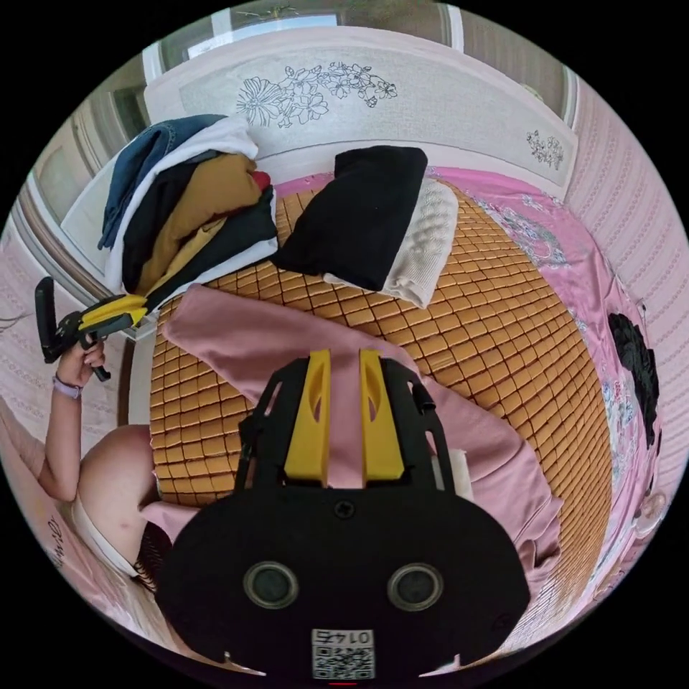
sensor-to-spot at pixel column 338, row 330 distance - 256 mm.
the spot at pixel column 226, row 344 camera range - 257 mm.
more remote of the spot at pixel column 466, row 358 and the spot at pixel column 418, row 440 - The spot at pixel column 466, row 358.
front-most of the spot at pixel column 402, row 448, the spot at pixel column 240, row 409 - The spot at pixel column 402, row 448.
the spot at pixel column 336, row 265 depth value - 253 mm.
